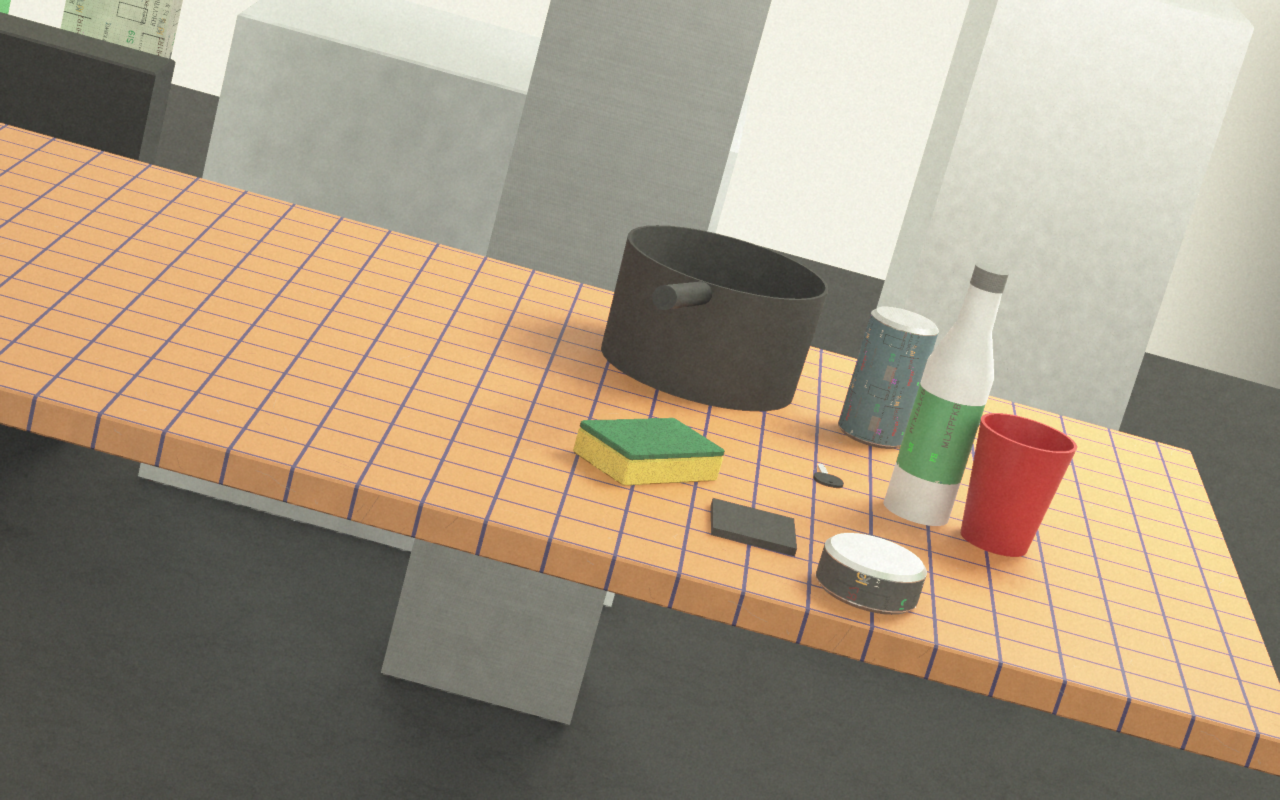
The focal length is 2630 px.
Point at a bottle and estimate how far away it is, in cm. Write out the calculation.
Location: (948, 408)
Edges: (912, 521), (993, 265)
Size in the image = √((993 − 912)² + (521 − 265)²) = 269 px
True size ≈ 23.7 cm
Depth = focal length × true size ÷ size in the image = 2630 × 23.7 ÷ 269 = 231.7 cm
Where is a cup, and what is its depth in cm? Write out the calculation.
Location: (1013, 482)
Edges: (998, 554), (1032, 420)
Size in the image = √((1032 − 998)² + (554 − 420)²) = 138 px
True size ≈ 12.7 cm
Depth = focal length × true size ÷ size in the image = 2630 × 12.7 ÷ 138 = 242.0 cm
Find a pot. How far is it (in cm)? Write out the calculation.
Location: (715, 322)
Edges: (614, 291), (809, 346)
Size in the image = √((809 − 614)² + (346 − 291)²) = 203 px
True size ≈ 19.2 cm
Depth = focal length × true size ÷ size in the image = 2630 × 19.2 ÷ 203 = 248.7 cm
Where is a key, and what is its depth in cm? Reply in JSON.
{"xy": [827, 478], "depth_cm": 235.6}
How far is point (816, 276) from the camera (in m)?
2.572
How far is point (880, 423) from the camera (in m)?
2.477
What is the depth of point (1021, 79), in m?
4.112
